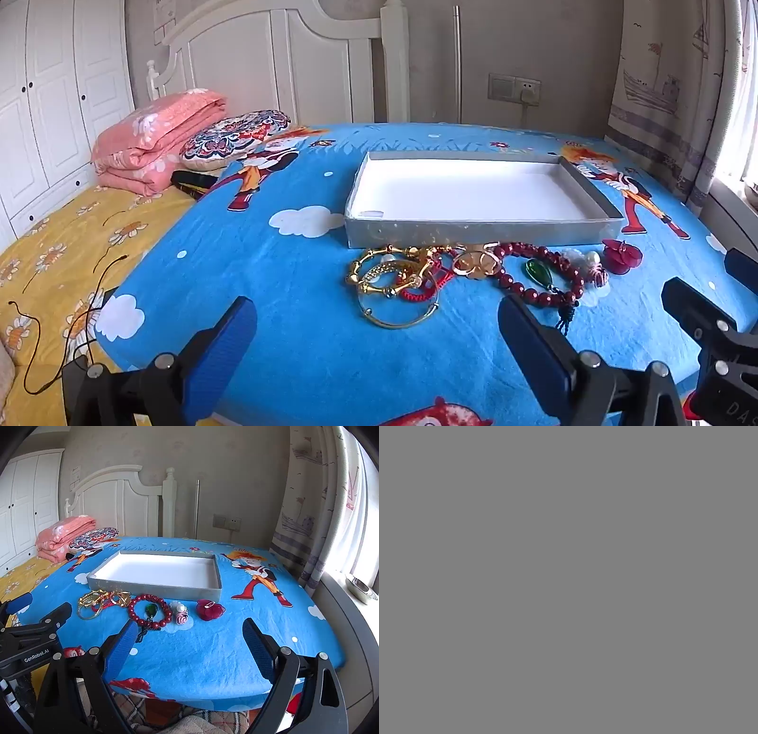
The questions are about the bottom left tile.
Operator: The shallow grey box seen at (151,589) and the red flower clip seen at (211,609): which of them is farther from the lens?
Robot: shallow grey box
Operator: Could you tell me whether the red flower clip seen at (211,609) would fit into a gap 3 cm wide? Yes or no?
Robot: no
